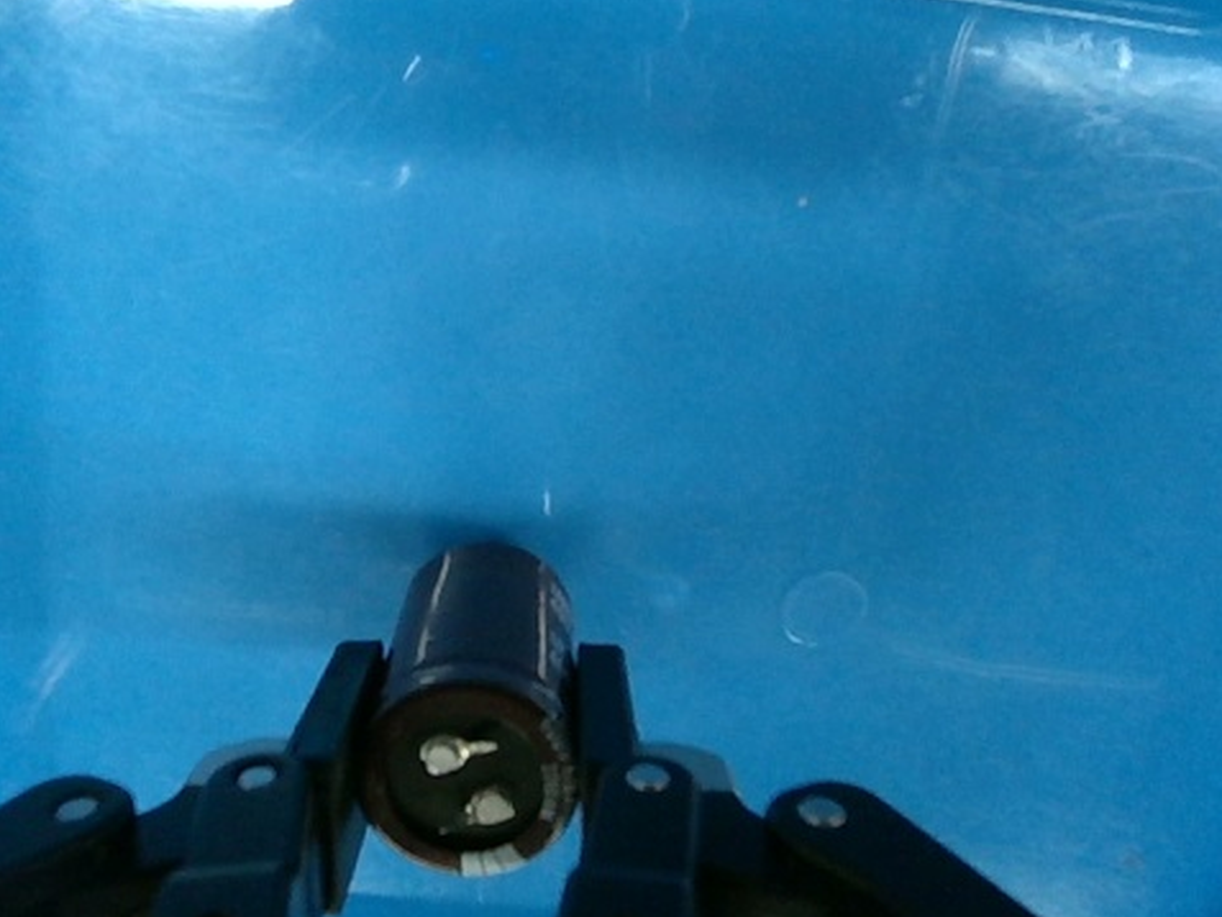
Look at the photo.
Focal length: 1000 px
1. The capacitor seen at 472,690 width? Report lengths in centimetres. Leave out the unit.
2.5
2. From where this photo was taken, how far away is the capacitor seen at 472,690? Report lengths in centimetres. Leave out the unit.
12.4
